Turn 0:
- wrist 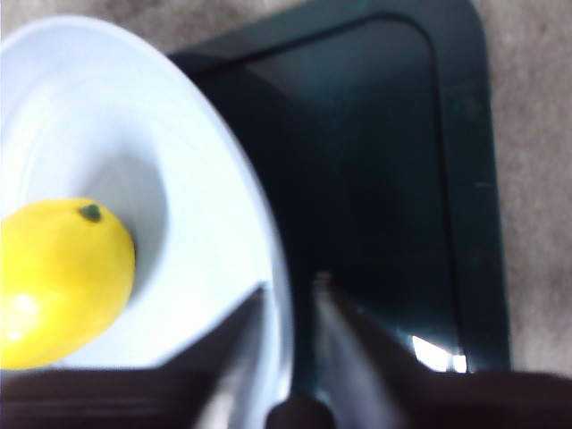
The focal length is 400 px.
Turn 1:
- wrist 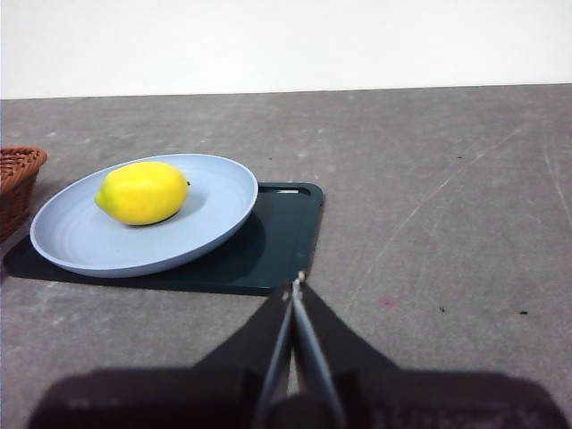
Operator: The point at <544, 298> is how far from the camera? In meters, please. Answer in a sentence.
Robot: Its depth is about 0.280 meters.
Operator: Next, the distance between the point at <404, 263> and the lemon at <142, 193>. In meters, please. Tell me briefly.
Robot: 0.224 meters or so.
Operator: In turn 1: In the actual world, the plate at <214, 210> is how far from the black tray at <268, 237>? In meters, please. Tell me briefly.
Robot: ~0.067 meters
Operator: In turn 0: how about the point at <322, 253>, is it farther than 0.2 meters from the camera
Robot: no
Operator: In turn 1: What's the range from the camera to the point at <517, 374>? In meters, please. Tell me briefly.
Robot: Somewhere near 0.234 meters.
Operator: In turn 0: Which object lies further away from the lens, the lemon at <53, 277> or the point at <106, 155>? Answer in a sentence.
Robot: The point at <106, 155>, it's more distant.
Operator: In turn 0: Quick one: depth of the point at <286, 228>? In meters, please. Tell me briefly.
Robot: Roughly 0.142 meters.
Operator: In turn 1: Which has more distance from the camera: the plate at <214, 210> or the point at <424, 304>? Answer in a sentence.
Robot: The plate at <214, 210>, it's more distant.
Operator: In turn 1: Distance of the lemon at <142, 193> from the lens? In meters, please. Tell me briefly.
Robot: Approximately 0.341 meters.
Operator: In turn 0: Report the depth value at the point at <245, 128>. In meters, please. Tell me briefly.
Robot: Maybe 0.143 meters.
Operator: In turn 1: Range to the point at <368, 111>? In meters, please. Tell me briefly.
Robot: 0.620 meters from the camera.
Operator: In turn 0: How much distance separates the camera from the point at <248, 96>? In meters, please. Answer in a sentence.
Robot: It's about 0.140 meters away.
